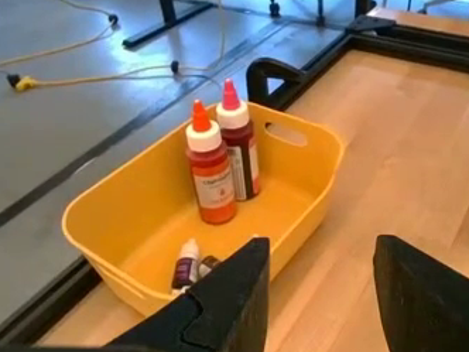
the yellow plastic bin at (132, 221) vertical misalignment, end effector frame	11.1 cm down
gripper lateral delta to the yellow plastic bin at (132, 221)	14.0 cm left
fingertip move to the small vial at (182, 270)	9.2 cm left / 13.9 cm down / 22.1 cm forward
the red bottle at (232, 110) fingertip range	30.0 cm
